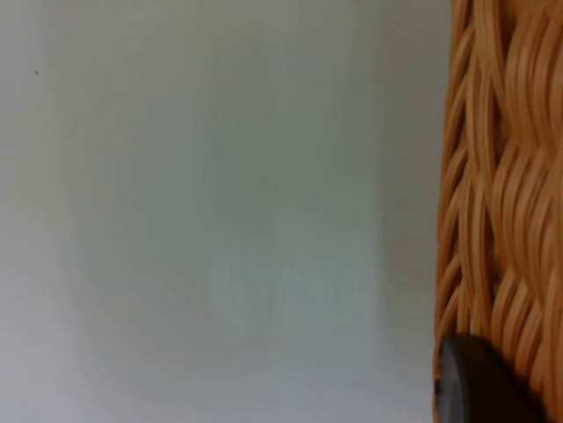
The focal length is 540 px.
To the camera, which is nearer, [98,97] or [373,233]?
[98,97]

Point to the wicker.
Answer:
(497, 177)

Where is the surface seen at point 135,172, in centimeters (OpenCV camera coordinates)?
(-6.2, -2.0, 22.4)

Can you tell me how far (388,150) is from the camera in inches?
10.54

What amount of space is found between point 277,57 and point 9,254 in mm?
137

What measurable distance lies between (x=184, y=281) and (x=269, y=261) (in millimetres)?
40

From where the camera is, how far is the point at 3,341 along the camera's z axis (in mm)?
214

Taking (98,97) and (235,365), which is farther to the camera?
(235,365)

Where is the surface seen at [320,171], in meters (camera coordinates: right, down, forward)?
(0.017, -0.024, 0.256)

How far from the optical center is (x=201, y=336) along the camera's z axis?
24.4 cm

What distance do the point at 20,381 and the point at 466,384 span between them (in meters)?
0.179

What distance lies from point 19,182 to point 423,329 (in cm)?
20.7

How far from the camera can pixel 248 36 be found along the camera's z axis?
9.23 inches

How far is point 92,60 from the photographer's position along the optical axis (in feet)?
0.698

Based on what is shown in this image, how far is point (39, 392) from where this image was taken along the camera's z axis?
0.221 metres

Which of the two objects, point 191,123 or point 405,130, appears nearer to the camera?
point 191,123

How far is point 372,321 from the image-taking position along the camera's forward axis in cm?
27.7

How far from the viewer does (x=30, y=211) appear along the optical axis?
0.694ft
